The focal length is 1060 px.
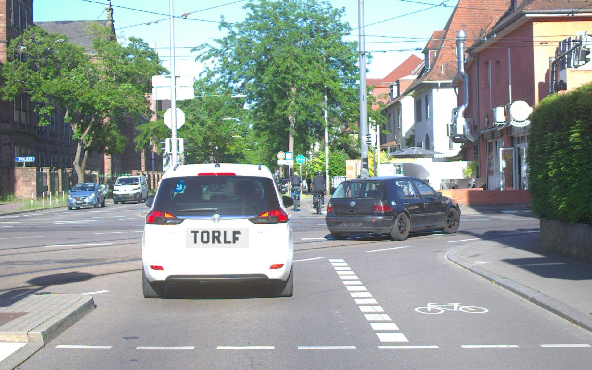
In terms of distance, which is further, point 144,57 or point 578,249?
point 144,57

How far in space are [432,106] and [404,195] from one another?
167ft

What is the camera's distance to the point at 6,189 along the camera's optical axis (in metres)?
75.9

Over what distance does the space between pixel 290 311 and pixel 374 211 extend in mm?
10574

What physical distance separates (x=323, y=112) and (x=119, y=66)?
1579 cm

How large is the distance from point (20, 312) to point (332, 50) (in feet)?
220

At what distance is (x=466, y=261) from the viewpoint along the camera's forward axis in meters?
17.4

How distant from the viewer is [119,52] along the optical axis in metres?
77.4

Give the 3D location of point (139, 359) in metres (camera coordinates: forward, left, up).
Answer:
(8.63, 1.26, -1.45)

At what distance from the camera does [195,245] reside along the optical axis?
11764 millimetres

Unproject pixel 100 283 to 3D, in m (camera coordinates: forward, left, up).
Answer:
(14.65, 2.69, -1.41)

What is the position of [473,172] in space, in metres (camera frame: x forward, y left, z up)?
(53.65, -9.12, 0.45)

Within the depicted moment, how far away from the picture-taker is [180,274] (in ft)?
38.4

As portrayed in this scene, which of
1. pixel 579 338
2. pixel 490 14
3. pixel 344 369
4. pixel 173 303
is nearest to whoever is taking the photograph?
pixel 344 369

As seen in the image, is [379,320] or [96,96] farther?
[96,96]

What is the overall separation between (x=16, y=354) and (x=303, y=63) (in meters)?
67.6

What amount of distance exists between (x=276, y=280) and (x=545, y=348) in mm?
3566

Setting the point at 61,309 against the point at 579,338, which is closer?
the point at 579,338

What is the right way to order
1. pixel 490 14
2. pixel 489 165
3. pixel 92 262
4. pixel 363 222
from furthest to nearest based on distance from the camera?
pixel 490 14 > pixel 489 165 > pixel 363 222 > pixel 92 262

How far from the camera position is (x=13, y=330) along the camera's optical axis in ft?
30.5

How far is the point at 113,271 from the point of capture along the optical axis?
53.9 ft

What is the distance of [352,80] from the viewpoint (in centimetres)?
7808

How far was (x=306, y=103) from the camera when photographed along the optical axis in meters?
77.4
